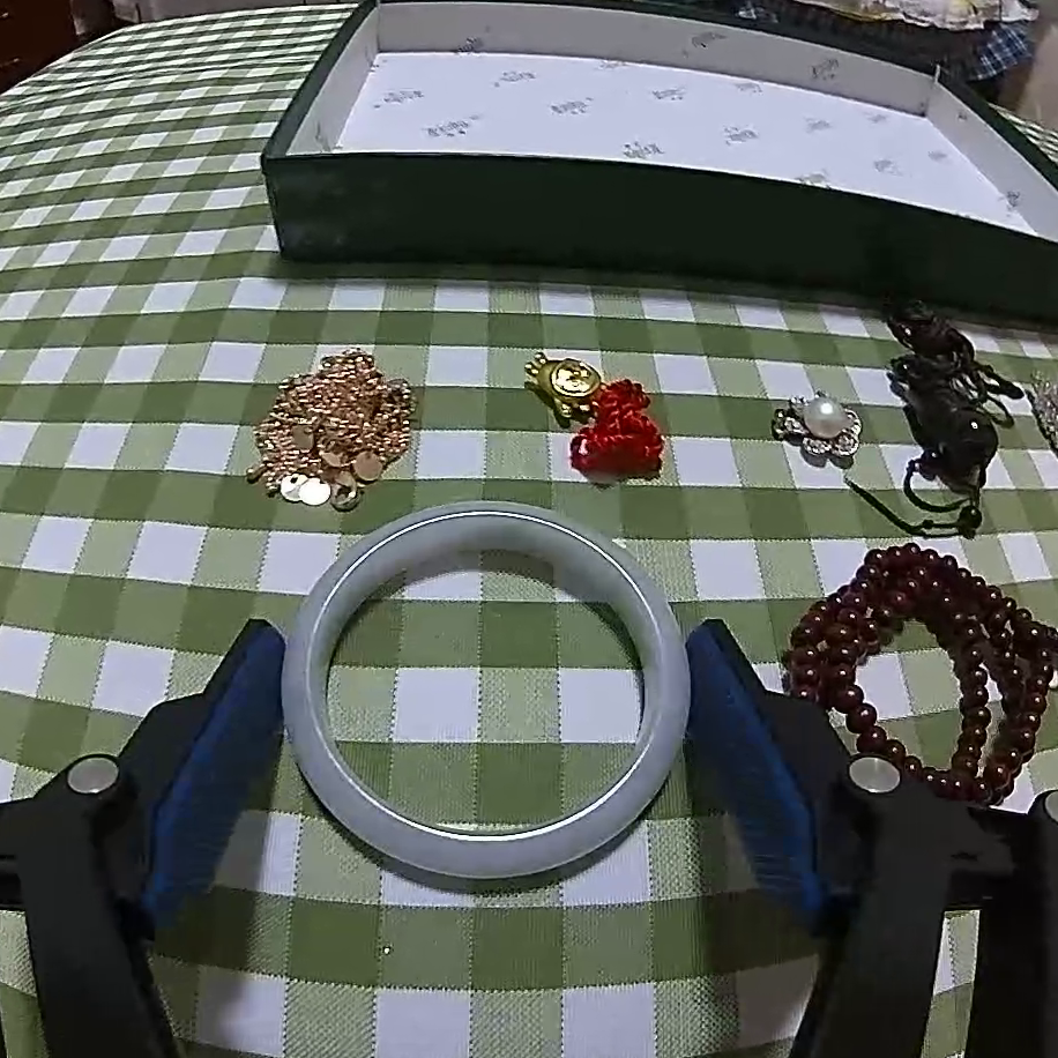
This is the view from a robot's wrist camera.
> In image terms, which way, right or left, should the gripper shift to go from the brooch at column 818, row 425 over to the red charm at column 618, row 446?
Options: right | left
left
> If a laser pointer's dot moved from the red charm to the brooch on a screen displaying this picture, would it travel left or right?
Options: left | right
right
